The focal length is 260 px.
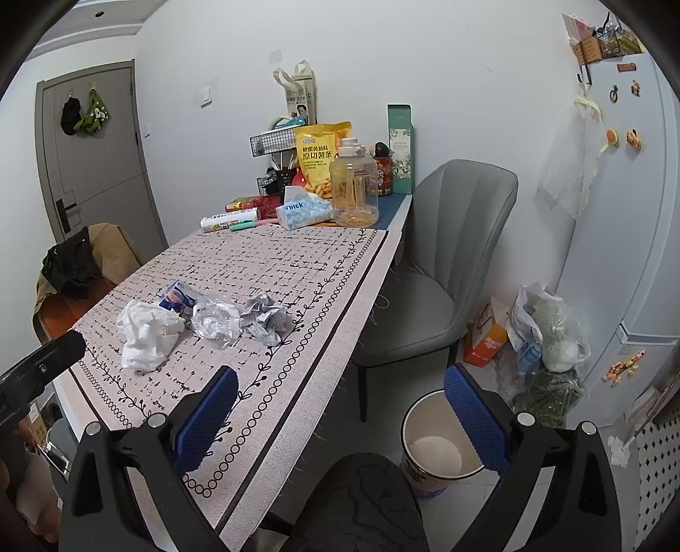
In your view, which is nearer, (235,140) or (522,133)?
(522,133)

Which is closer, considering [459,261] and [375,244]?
[375,244]

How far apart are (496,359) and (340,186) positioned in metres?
1.052

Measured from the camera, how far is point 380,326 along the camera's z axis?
78.5 centimetres

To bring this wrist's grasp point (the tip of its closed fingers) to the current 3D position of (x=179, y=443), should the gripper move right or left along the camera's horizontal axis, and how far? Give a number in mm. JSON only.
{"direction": "left", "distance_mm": 52}

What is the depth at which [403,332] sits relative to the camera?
0.750 m

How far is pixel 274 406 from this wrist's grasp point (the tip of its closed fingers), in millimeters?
172

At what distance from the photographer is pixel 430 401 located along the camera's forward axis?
1.948 feet

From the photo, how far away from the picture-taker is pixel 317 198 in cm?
70.7

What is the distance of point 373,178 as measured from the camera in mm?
606

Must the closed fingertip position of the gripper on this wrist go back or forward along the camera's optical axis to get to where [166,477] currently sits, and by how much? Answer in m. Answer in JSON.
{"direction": "back", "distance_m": 0.086}

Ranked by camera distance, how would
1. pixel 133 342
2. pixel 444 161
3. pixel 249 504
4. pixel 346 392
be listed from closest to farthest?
pixel 249 504 < pixel 133 342 < pixel 444 161 < pixel 346 392

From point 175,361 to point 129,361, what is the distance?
7.3 cm

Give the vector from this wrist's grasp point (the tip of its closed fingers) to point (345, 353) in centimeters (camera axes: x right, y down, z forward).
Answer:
(0.6, 4.1, 18.9)

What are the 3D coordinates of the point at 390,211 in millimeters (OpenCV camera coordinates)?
(155, -244, 763)

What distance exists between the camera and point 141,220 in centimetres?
154.1

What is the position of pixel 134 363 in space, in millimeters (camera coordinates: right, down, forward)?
(-289, 102, 272)

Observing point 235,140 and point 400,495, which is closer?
point 400,495

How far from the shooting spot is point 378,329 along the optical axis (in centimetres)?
77.5

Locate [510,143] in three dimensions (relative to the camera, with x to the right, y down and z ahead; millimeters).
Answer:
(646, -562, 713)

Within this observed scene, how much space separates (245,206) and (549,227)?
1.184m

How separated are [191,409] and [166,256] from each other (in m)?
0.753

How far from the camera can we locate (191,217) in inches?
60.67

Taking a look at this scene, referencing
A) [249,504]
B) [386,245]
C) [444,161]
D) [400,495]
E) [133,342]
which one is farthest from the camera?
[444,161]

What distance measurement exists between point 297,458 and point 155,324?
0.872 ft

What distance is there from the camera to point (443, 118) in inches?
30.38

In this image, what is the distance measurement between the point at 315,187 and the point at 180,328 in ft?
2.036
